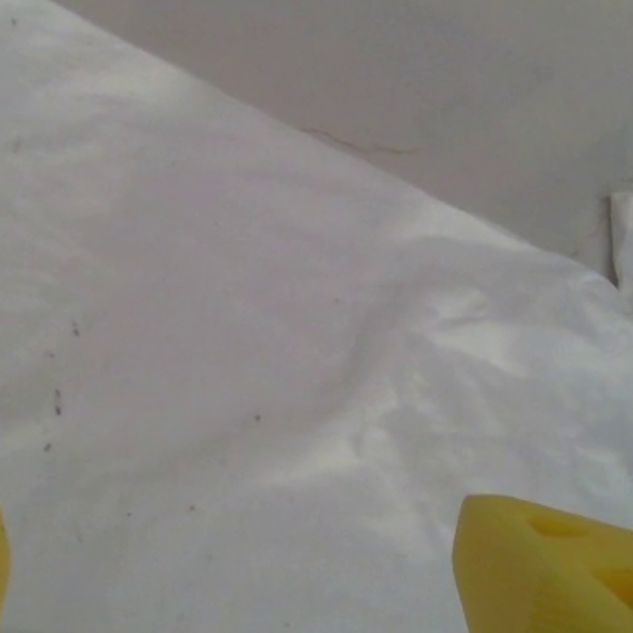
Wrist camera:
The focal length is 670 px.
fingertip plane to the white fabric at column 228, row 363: 17 cm.
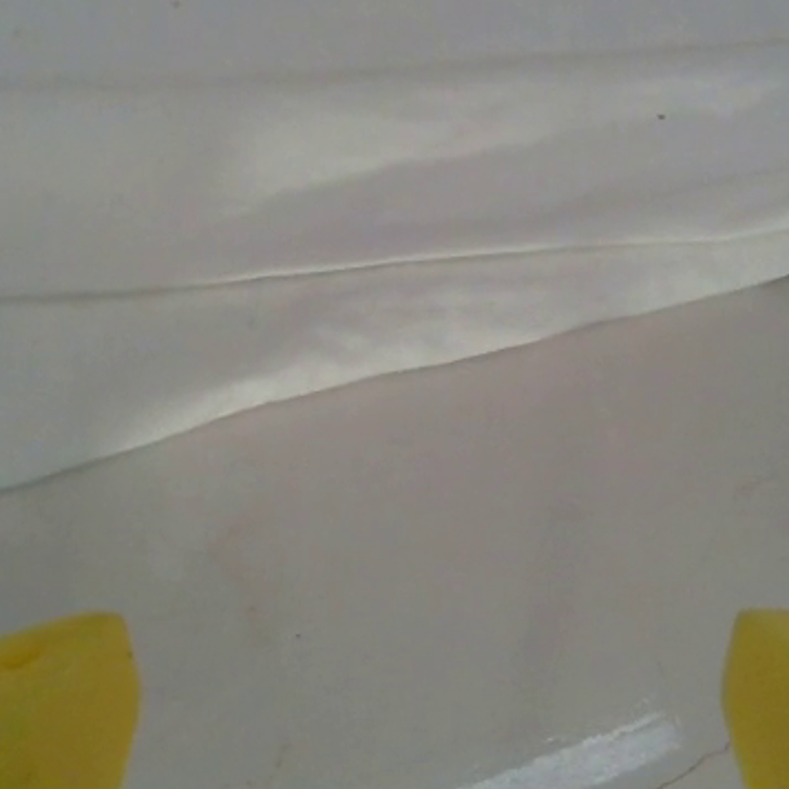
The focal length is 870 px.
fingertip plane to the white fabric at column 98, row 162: 15 cm.
